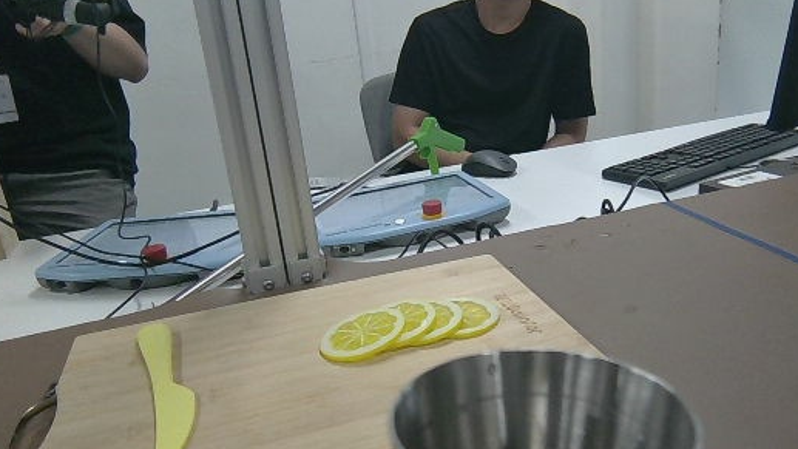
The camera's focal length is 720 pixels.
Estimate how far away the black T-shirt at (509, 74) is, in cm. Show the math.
Physical size ≈ 47.3 cm
Endpoints: (397, 72), (590, 77)
Size in pixels = √((590 - 397)² + (77 - 72)²) = 193 px
Depth = focal length · physical size / size in pixels = 720 · 47.3 / 193 = 176.5 cm
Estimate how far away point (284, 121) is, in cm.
56.9
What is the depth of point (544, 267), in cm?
63.0
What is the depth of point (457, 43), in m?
1.705
